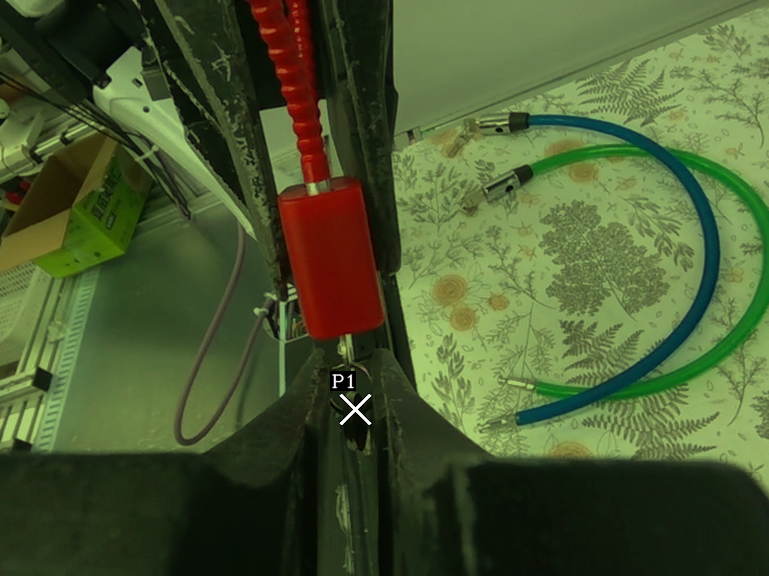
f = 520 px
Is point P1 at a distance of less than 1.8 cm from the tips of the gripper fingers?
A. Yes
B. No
B

